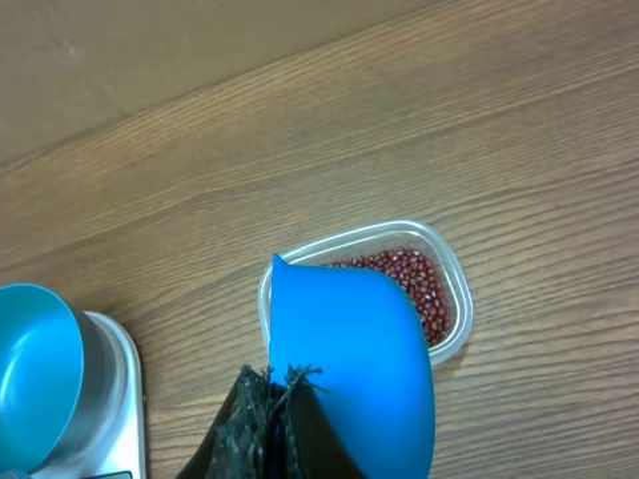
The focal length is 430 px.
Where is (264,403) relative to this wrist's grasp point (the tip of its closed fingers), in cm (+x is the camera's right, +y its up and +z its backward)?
(-0.2, 0.6, 2.0)

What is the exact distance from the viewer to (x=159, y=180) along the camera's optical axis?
1.663 feet

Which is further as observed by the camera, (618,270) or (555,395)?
(618,270)

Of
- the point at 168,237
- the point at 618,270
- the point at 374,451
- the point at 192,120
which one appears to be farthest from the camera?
the point at 192,120

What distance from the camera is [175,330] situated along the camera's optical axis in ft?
1.43

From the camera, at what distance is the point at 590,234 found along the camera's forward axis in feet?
1.30

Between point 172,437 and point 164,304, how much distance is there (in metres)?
0.13

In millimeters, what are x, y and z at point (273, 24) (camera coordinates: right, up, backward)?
(-53, 248, -492)

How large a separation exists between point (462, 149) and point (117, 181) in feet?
1.32

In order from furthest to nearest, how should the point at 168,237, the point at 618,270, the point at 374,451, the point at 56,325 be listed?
the point at 168,237
the point at 56,325
the point at 618,270
the point at 374,451

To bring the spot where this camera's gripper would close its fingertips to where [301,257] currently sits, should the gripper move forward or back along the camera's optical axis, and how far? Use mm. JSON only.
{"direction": "forward", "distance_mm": 274}

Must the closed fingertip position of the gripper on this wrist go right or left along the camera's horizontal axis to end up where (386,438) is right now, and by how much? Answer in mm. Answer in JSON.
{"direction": "right", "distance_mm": 21}

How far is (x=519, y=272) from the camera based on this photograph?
39.6 centimetres

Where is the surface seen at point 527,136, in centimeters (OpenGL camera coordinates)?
(20.3, 10.1, -43.9)

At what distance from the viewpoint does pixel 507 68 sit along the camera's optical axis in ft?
1.54

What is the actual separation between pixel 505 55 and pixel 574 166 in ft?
0.48

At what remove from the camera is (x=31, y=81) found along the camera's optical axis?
473 millimetres

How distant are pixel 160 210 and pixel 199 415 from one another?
0.23 metres

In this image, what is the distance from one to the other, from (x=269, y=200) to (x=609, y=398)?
34.4 centimetres

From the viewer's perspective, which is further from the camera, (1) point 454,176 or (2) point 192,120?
(2) point 192,120

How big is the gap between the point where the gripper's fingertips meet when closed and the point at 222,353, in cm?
34.5

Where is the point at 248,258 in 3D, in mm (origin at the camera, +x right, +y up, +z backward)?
(-75, -20, -449)

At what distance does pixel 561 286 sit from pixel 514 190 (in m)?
0.10

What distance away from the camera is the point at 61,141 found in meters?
0.56

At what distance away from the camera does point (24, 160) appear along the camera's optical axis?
565 mm

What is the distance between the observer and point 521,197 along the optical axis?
0.42 meters

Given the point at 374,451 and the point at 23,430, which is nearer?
the point at 374,451
